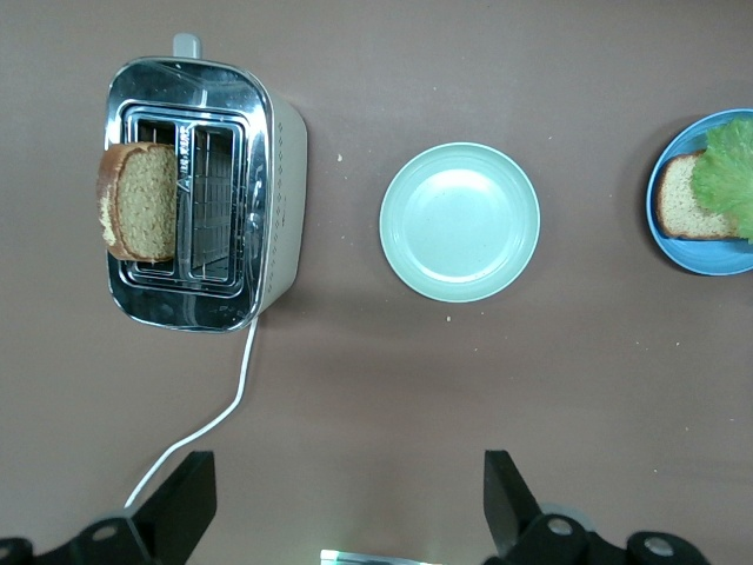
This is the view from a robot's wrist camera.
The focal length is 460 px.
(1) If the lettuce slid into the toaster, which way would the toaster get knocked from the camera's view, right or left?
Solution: left
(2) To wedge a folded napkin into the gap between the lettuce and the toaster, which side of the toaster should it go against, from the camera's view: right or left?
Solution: right
